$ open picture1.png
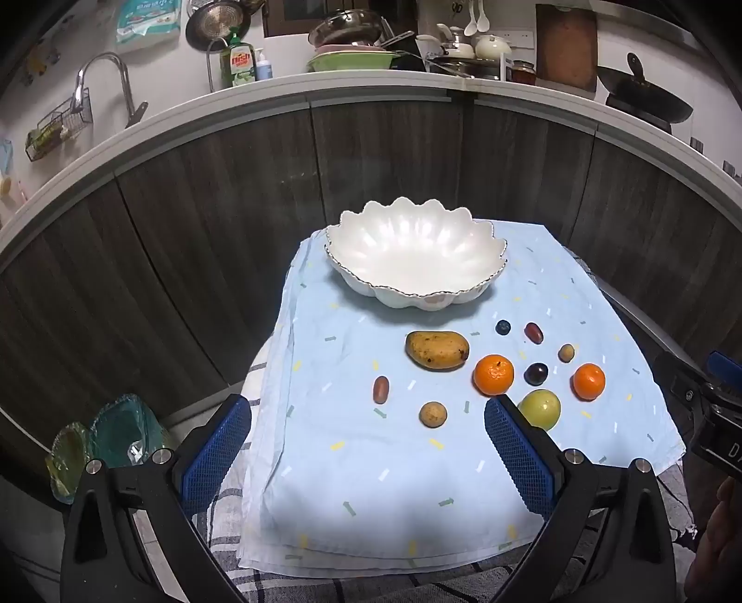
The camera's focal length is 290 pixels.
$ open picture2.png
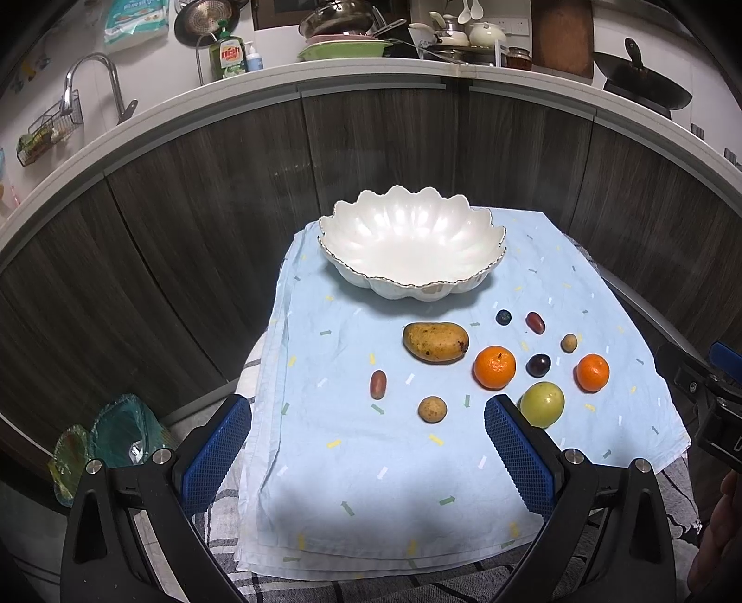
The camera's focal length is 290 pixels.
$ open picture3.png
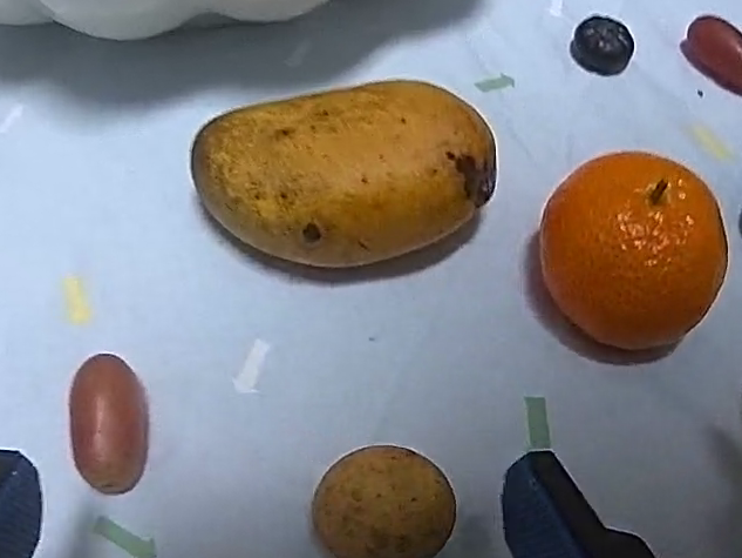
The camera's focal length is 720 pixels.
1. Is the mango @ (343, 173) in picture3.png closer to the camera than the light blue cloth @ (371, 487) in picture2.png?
yes
